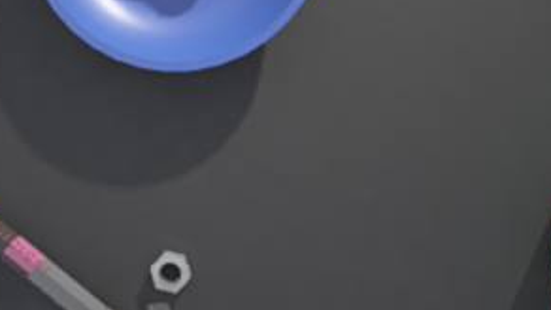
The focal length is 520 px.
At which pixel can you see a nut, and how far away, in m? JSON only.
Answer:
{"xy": [165, 282], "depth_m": 0.185}

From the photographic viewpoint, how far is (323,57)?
19.9 centimetres

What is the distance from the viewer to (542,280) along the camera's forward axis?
0.212 m

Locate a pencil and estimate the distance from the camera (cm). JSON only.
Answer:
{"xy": [33, 265], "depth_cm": 17.2}

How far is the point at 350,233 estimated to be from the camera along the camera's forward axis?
20.1 centimetres

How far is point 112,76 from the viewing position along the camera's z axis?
0.186 meters

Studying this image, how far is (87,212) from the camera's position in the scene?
18.5cm
